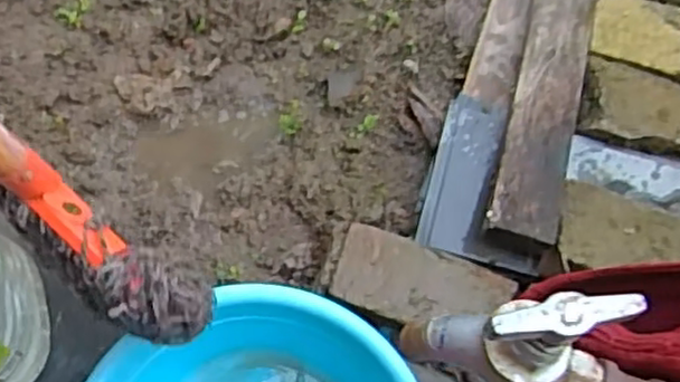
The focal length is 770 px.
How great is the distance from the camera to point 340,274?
1067mm

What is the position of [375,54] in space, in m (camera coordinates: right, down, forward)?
(0.058, -0.226, 1.282)

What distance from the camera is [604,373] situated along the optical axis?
30.7 cm

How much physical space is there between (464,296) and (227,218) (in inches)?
14.84

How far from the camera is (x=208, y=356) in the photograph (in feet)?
3.290

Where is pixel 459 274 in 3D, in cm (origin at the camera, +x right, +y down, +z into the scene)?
(16.5, 11.6, 107.7)

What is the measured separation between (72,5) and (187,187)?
1.274 feet

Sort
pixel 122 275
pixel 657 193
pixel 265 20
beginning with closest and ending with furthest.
pixel 122 275 → pixel 657 193 → pixel 265 20

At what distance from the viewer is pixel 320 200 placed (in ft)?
3.862

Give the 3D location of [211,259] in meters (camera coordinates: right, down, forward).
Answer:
(-0.193, 0.104, 1.159)

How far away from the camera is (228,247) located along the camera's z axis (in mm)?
1165

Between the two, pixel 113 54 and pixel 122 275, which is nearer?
pixel 122 275

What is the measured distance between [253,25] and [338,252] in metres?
0.434

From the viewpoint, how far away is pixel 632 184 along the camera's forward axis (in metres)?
1.164

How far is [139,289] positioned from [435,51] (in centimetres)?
85.0

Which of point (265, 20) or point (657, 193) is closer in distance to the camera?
point (657, 193)

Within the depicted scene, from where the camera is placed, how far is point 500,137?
115.4cm

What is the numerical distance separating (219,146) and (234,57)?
15.7cm

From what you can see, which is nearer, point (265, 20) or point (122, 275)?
point (122, 275)

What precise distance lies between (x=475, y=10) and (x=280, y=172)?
442 mm

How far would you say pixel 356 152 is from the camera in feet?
3.950

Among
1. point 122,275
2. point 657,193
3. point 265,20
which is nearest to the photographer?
point 122,275

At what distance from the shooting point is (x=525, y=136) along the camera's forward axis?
1.115 m
